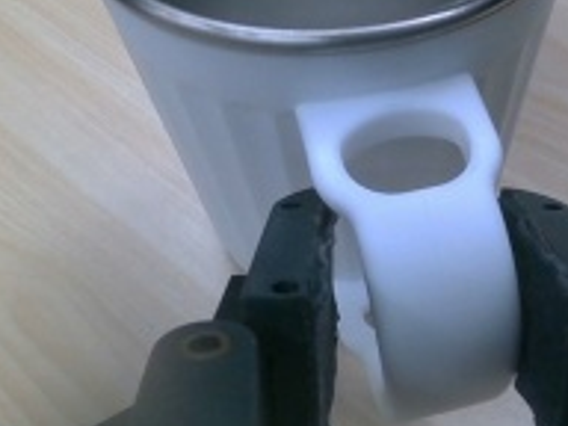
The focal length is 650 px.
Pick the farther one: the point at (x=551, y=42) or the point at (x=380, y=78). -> The point at (x=551, y=42).
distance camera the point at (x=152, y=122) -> 219mm.
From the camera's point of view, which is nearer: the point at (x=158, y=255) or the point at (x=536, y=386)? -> The point at (x=536, y=386).
